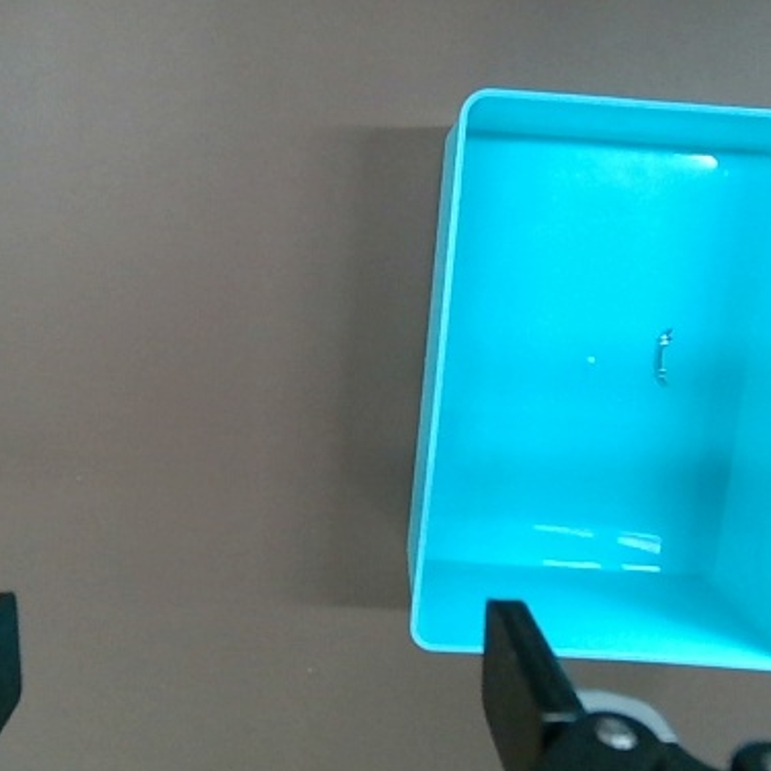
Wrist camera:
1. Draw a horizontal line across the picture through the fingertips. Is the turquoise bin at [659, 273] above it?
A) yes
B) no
A
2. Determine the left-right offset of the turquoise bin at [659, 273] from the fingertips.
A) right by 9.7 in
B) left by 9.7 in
A
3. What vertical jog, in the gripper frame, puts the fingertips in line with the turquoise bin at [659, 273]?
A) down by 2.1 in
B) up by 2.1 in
B
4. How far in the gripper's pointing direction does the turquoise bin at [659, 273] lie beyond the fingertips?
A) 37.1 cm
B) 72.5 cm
A
